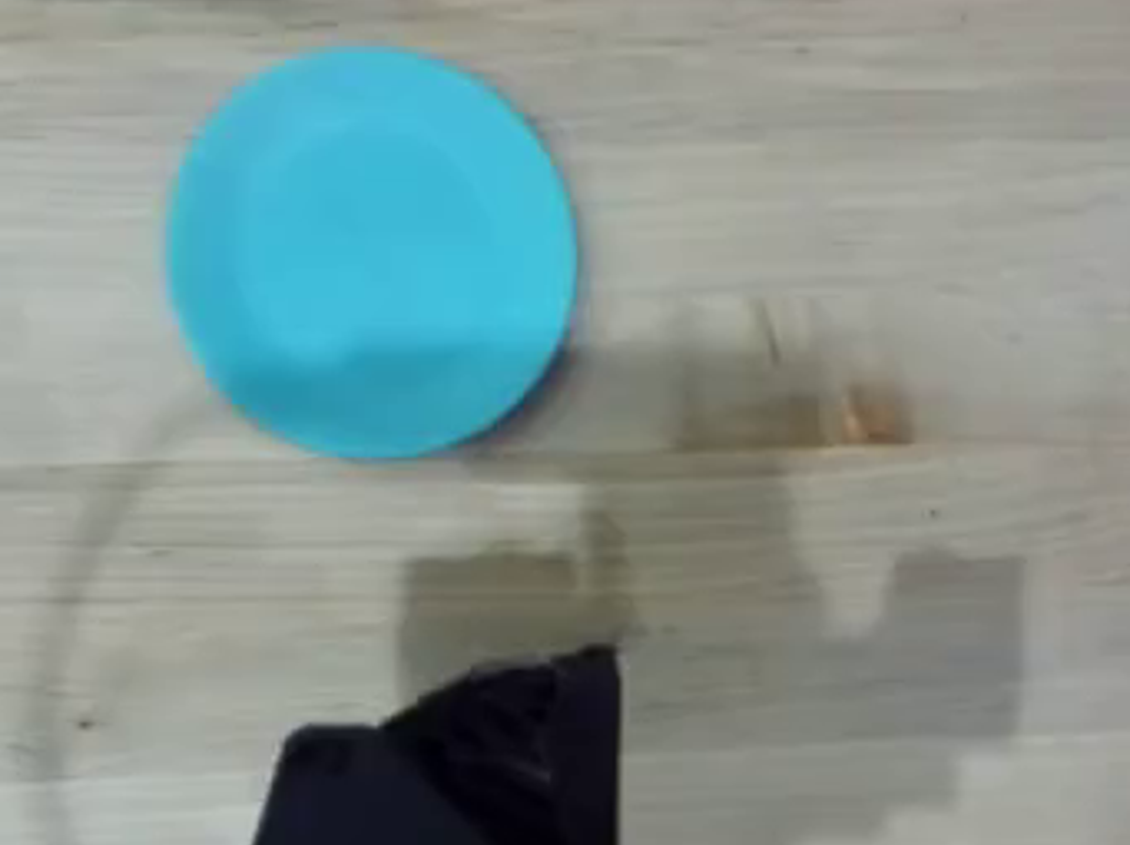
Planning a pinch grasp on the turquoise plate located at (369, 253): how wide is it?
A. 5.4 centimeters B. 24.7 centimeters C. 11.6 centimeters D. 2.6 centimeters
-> C
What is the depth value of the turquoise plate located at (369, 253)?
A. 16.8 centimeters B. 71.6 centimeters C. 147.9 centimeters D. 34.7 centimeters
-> D
